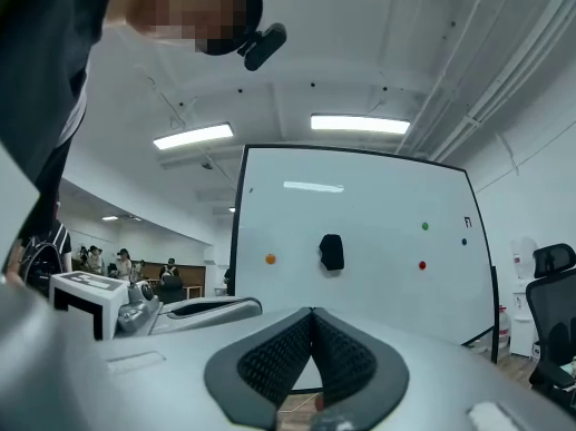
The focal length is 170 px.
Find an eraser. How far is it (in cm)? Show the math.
Pixel: (332, 252)
Opposite edges: (331, 234), (331, 271)
Size in pixels = 271 - 234 = 37 px
Real size ~ 11.4 cm
Distance from the camera = focal length * real size / size in pixels = 170 * 11.4 / 37 = 52.4 cm
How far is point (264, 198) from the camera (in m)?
0.58
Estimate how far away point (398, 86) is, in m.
1.89
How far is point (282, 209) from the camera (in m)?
0.57
